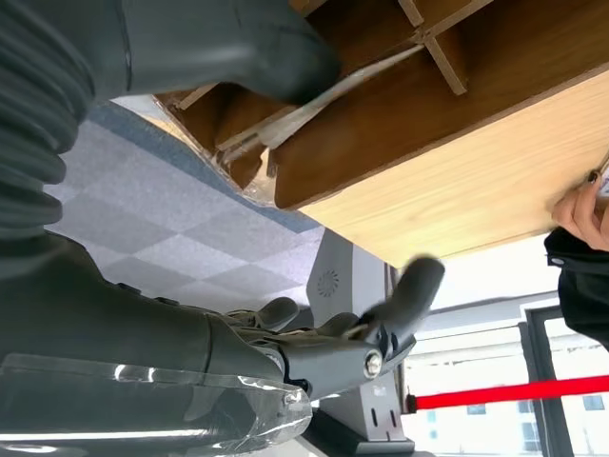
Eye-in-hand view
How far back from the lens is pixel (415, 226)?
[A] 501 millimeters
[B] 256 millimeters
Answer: A
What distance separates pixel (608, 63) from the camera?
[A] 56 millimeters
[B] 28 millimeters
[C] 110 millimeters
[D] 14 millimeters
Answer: C
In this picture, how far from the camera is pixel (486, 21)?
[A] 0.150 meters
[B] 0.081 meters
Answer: A
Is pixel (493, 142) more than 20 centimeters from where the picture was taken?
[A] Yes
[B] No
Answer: A
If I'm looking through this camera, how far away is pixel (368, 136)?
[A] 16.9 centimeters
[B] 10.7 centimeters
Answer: A
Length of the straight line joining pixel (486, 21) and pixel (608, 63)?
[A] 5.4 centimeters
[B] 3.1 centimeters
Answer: A
